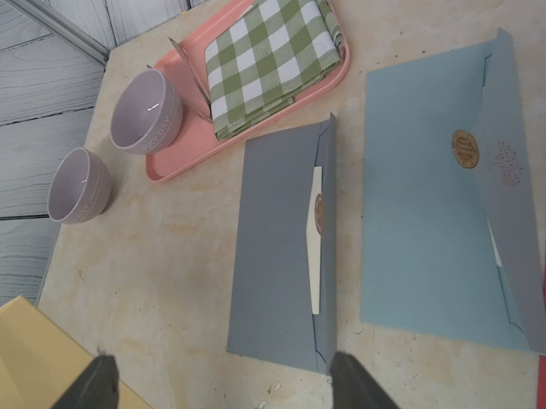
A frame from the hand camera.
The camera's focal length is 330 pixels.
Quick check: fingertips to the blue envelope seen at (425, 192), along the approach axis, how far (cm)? 17.4 cm.
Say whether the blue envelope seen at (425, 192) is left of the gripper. No.
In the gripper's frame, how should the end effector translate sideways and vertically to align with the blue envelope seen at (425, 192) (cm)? Right by 16.0 cm; down by 4.6 cm.
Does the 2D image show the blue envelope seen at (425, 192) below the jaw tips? No.
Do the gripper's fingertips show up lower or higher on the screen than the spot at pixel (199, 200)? Lower.
